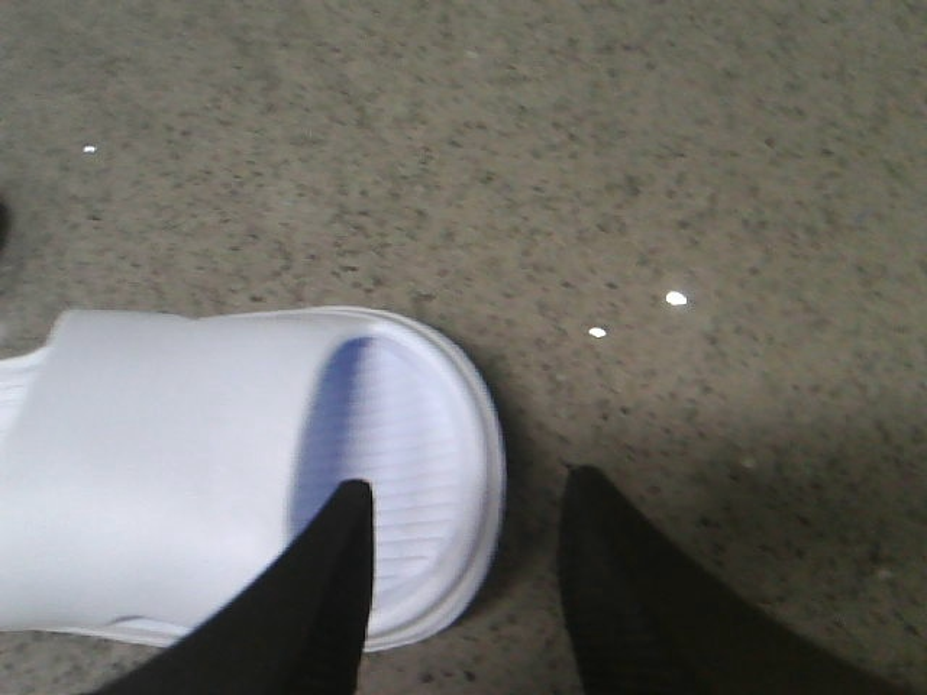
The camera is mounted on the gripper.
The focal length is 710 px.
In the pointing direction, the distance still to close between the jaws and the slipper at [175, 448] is 0.061 m.
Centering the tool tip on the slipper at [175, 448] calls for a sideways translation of 0.074 m to the left.
